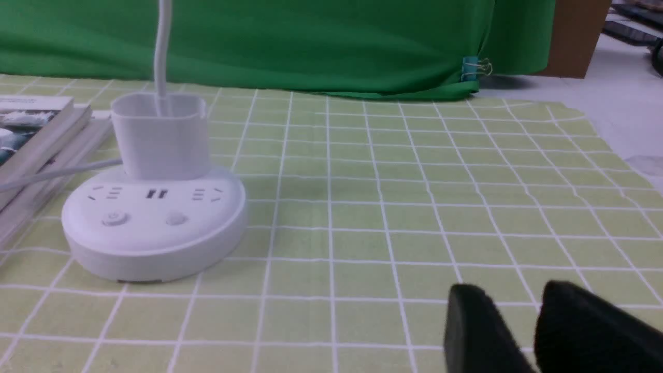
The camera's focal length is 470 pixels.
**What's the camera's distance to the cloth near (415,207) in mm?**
434 millimeters from the camera.

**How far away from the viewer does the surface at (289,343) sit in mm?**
It's roughly 297 millimeters from the lens.

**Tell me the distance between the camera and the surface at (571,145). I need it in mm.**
It's 567 millimeters away.

